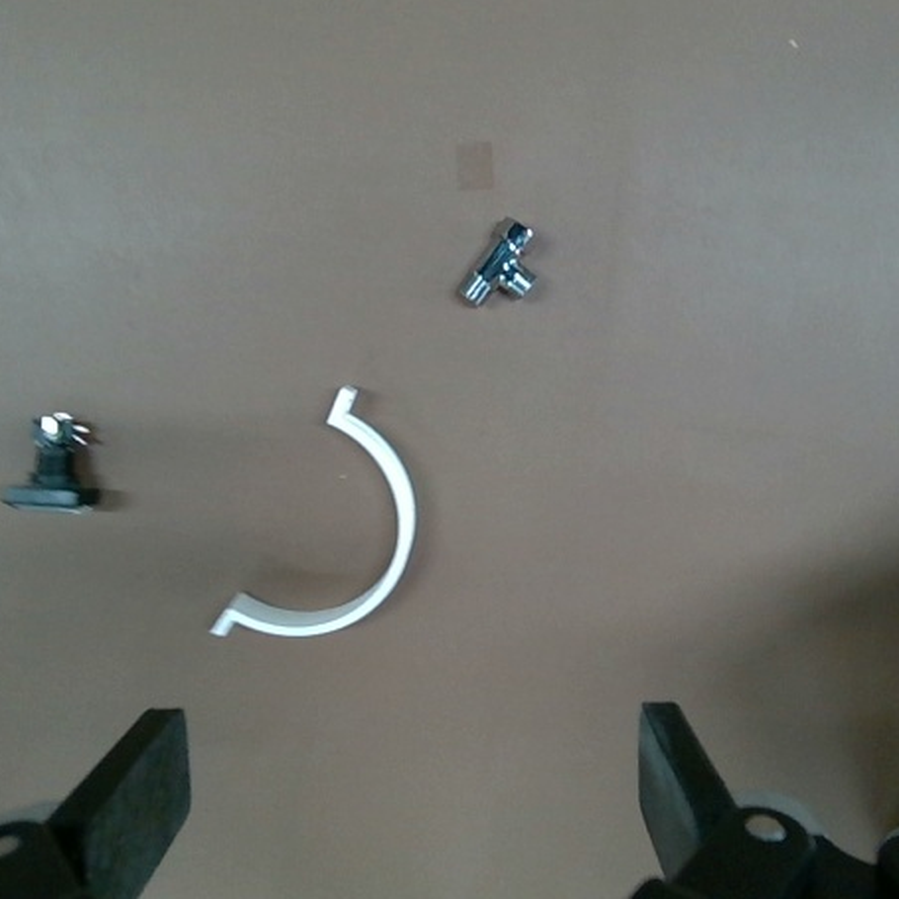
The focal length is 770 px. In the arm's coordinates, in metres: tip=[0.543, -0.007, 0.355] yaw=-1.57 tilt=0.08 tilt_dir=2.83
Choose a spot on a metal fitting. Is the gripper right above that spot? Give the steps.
Metal fitting: at (502, 271)
Going straight down, the gripper lands at: (464, 439)
Offset right in the image: about 0.026 m
Offset up in the image: about 0.111 m
Image right, in the arm's axes = (cos(yaw), sin(yaw)) = (cos(-1.57), sin(-1.57)) = (0.001, -1.000)
Image up, in the arm's axes = (-sin(yaw), cos(yaw)) = (1.000, 0.001)
Move = offset right * image right + offset up * image up = 0.026 * (0.001, -1.000) + 0.111 * (1.000, 0.001) = (0.111, -0.026) m
Target = tip + move = (0.543, -0.007) + (0.111, -0.026) = (0.654, -0.033) m
Distance to move = sqrt(0.111^2 + (-0.026)^2) = 0.114 m
Lined up (within 0.02 m)? 0.114 >= 0.02, so no
